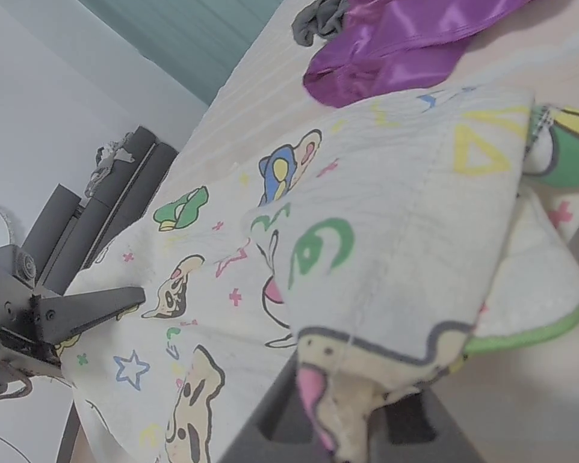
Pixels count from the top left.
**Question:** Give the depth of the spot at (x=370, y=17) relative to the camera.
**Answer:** Approximately 18.4 cm

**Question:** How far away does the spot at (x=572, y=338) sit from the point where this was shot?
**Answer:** Approximately 6.6 cm

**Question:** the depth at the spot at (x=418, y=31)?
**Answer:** Approximately 15.3 cm

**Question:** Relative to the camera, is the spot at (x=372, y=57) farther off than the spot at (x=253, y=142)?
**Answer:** No

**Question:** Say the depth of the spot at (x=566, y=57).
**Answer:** Approximately 9.2 cm

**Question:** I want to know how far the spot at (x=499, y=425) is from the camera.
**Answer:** Approximately 7.2 cm

